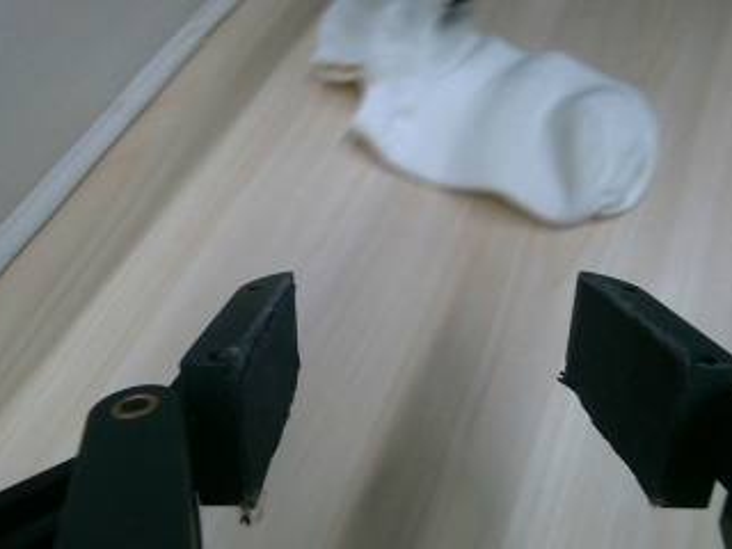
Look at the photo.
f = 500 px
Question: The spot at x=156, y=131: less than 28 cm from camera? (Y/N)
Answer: Y

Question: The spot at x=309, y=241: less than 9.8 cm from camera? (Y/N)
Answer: N

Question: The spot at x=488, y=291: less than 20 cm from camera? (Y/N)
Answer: Y

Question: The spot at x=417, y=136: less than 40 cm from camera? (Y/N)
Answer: Y

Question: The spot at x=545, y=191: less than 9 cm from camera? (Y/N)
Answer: N

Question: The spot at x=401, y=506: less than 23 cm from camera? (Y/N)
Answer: Y

